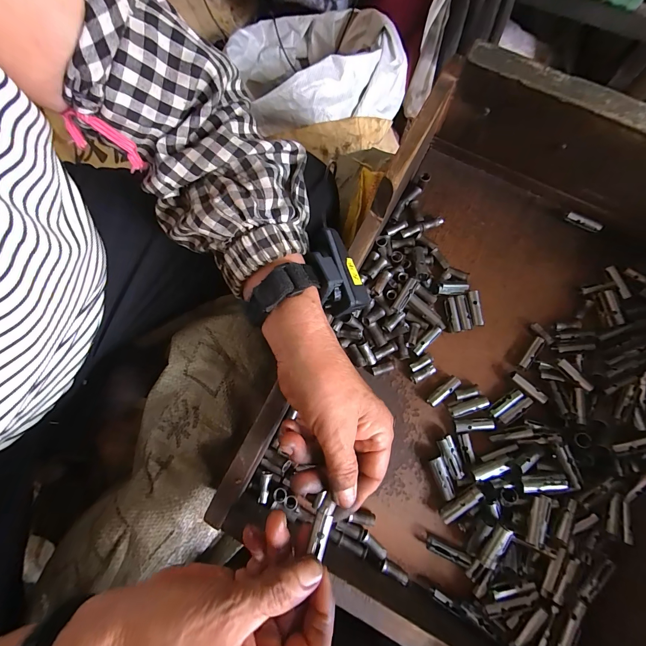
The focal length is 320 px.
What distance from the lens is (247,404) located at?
32.4 centimetres

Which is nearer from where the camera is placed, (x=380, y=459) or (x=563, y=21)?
(x=380, y=459)

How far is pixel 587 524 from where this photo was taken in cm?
26.7

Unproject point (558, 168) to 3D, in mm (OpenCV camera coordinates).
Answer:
(239, -157, 322)

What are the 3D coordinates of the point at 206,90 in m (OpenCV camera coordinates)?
(-0.083, -0.166, 0.228)

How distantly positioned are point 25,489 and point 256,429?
0.286 meters

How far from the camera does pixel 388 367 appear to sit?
0.319 m

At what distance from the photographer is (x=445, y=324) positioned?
328mm

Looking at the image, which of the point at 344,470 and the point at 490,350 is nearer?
the point at 344,470

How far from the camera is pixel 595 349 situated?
31.6 centimetres

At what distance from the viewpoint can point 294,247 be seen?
0.245 meters

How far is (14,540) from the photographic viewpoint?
309mm

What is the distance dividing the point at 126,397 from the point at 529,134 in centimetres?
67.1

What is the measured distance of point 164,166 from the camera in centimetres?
23.2

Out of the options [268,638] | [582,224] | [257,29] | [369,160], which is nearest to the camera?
[268,638]

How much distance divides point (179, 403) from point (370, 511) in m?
0.214

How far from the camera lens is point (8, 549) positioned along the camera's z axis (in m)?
0.302

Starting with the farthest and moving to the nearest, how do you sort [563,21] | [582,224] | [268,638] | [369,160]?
[563,21]
[369,160]
[582,224]
[268,638]

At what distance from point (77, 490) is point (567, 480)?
0.765 meters

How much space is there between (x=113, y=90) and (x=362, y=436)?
277 millimetres

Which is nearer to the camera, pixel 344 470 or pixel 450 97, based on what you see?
pixel 344 470

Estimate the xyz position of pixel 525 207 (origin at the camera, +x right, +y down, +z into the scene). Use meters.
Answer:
(0.231, -0.131, 0.363)

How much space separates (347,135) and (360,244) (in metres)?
0.365
